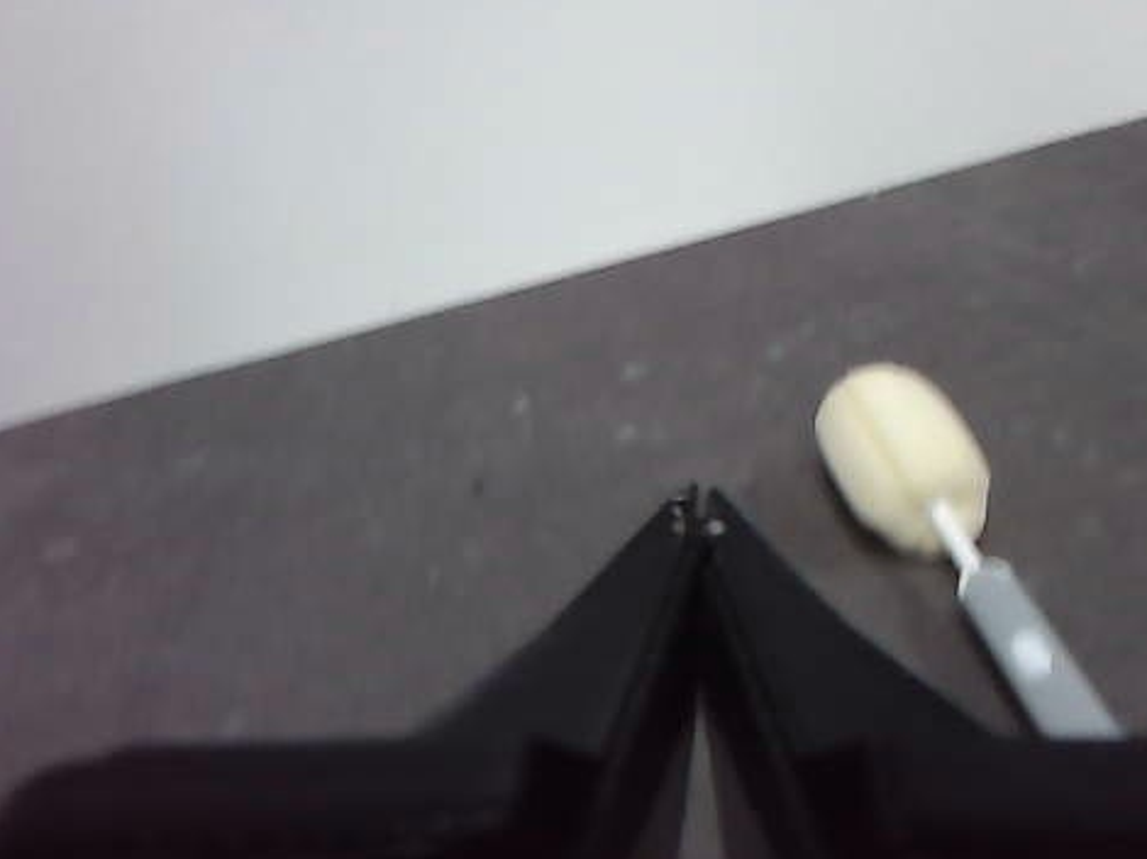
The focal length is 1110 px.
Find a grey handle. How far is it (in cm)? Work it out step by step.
Position in the image: (1060, 699)
Edges: (1006, 677), (1059, 642)
Size in the image = √((1059 − 1006)² + (677 − 642)²) = 64 px
Real size ≈ 1.9 cm
Distance from the camera = focal length × real size / size in the image = 1110 × 1.9 / 64 = 33.0 cm
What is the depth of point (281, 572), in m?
0.500
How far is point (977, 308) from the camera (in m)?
0.611
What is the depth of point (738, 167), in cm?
79.8
